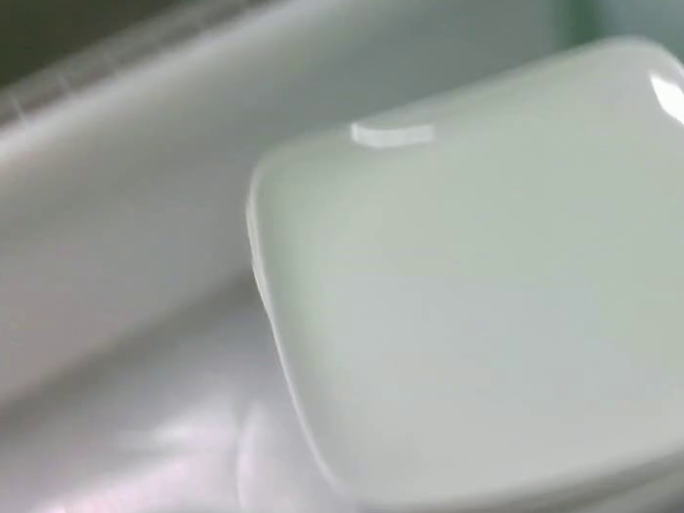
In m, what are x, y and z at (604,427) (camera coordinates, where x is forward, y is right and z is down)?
(0.330, 0.101, 0.066)

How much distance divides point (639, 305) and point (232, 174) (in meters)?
0.239

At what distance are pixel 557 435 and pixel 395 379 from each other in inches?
2.91

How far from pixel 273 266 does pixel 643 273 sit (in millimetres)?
170

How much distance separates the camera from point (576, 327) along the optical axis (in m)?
0.368

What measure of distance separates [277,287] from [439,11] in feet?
0.609

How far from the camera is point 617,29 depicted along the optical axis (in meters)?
0.480

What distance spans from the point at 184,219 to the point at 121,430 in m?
0.117

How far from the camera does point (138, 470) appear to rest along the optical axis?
0.461 metres

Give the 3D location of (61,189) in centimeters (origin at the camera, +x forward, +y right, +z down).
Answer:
(46.2, -13.7, -3.3)

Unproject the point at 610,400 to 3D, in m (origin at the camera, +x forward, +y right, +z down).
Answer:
(0.339, 0.106, 0.057)

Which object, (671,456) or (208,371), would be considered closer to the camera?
(671,456)

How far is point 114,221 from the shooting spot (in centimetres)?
48.6

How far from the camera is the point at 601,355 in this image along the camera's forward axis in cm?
35.5

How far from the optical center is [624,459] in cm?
32.7

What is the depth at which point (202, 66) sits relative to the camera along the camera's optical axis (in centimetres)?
45.0

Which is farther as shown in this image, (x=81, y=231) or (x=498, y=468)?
(x=81, y=231)

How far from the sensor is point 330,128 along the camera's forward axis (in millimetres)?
502

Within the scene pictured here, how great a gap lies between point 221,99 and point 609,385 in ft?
0.809

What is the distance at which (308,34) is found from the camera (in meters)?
0.462

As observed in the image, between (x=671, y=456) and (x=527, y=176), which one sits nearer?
(x=671, y=456)
